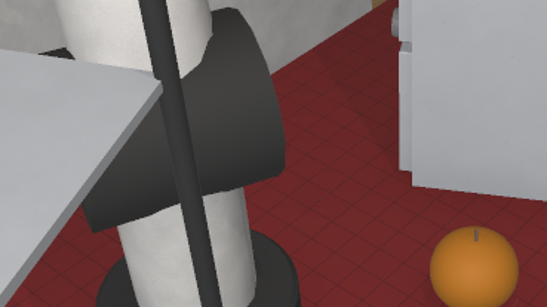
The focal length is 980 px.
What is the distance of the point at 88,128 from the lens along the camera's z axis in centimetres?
40.7

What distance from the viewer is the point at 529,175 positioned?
0.74 metres

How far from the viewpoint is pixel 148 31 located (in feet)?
1.36

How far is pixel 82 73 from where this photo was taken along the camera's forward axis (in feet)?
1.44

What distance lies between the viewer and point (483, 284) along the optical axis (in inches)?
25.13
